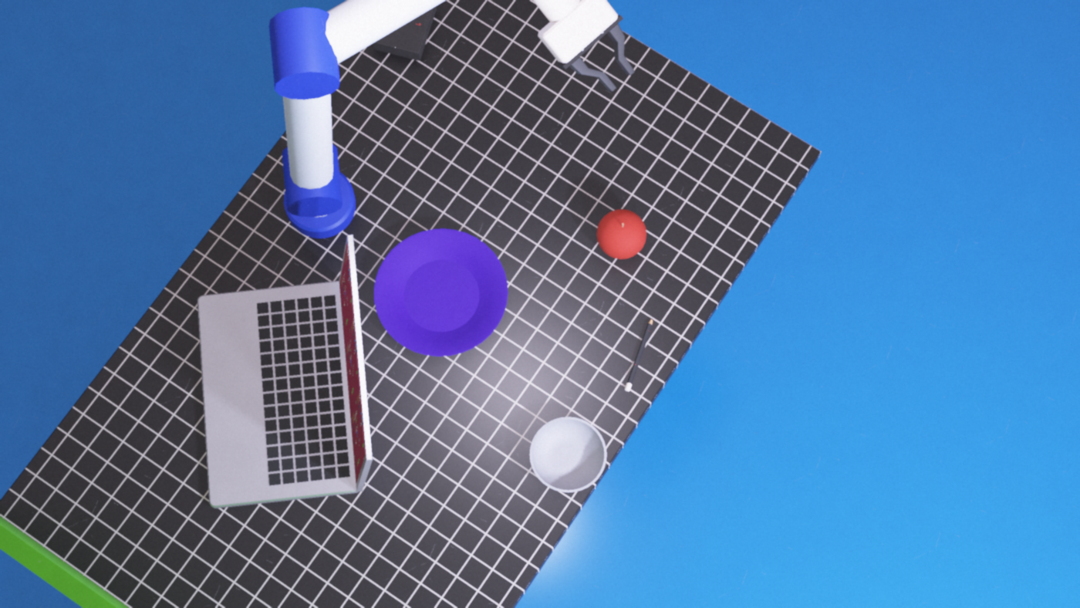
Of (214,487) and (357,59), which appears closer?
(214,487)

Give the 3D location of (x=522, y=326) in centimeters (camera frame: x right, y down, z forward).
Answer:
(-2.4, 3.2, 256.7)

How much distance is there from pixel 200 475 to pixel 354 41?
2.296ft

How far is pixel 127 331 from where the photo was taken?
3265 mm

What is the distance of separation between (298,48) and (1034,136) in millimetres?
1743

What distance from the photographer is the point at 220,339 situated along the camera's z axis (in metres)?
2.550

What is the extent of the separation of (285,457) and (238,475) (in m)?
0.069

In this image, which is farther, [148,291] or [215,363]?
[148,291]

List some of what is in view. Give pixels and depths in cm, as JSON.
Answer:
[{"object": "pencil", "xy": [639, 356], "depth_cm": 254.7}, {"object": "laptop", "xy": [285, 391], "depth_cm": 252.7}]

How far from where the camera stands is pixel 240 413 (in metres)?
2.518

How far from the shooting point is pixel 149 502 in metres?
2.493

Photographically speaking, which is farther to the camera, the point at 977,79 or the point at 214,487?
the point at 977,79

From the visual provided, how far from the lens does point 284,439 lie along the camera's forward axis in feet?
8.222

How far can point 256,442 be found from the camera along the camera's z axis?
250.6 centimetres

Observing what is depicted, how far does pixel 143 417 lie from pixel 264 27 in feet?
3.740

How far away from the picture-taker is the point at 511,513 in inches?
97.94

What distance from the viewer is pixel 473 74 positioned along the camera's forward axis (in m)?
2.683

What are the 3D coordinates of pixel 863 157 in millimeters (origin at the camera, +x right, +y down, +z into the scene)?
(598, -270, 3361)
